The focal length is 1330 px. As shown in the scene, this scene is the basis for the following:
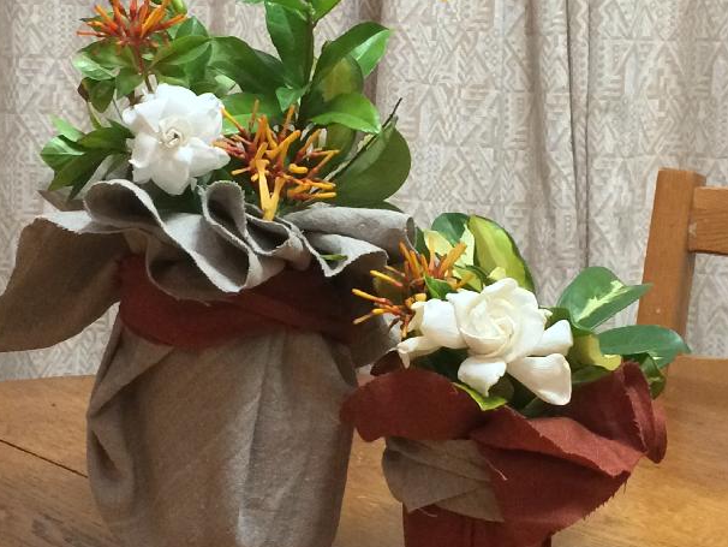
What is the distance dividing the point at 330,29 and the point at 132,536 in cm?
160

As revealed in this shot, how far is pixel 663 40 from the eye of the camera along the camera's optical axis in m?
2.20

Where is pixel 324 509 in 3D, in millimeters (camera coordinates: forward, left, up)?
(742, 22, -131)

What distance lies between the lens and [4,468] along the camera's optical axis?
3.15 feet

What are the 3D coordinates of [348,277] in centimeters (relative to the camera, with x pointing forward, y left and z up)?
(72, 1, 0)

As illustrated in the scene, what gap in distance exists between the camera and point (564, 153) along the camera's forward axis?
2196 millimetres

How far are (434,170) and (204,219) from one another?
157 cm

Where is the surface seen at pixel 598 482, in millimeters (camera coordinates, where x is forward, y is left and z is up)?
(661, -116, -103)

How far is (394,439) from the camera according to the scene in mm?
699

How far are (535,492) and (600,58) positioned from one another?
5.37 feet

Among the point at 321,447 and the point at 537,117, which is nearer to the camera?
the point at 321,447

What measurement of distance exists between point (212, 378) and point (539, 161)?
5.28ft

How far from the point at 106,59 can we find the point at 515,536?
33 centimetres

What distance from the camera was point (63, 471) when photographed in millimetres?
961

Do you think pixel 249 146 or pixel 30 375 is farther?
pixel 30 375

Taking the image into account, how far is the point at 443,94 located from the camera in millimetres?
2213

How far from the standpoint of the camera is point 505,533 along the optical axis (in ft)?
2.24

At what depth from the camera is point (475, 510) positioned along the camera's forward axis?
679 millimetres

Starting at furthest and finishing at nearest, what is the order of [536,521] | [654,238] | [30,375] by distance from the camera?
[30,375] → [654,238] → [536,521]

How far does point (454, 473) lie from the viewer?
68 cm

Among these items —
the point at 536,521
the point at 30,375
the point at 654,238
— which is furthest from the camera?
the point at 30,375

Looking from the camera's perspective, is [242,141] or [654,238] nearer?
[242,141]

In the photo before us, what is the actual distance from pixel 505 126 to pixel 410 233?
5.15 ft
